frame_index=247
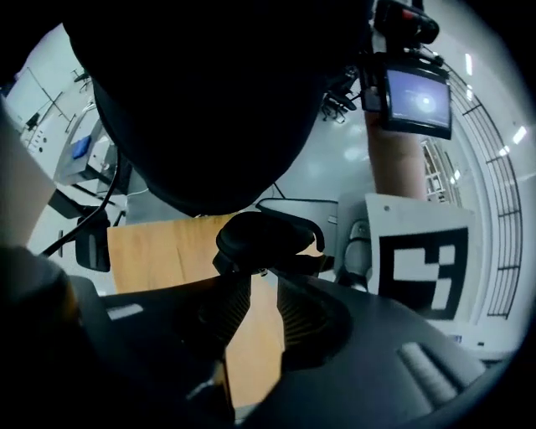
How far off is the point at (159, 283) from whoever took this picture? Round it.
30 cm
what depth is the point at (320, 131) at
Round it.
209 cm
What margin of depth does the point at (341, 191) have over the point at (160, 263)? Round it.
168 cm
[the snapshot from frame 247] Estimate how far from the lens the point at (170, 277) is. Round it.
32 cm
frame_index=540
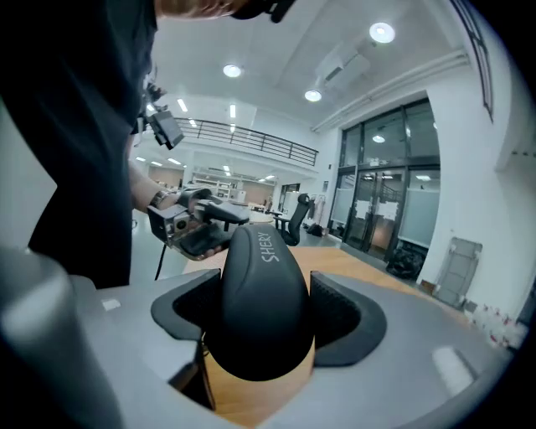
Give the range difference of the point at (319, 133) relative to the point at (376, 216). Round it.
230 cm
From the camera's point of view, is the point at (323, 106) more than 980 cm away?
nope
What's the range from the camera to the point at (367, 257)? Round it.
280 cm
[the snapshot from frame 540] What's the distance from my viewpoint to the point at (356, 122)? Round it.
348 cm
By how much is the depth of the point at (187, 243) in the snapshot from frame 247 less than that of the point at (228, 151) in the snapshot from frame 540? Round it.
402 cm
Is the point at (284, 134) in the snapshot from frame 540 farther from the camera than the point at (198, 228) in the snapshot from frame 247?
yep
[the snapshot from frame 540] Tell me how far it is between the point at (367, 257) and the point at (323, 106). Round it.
561 cm
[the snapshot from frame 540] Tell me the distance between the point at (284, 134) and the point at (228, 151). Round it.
245 cm
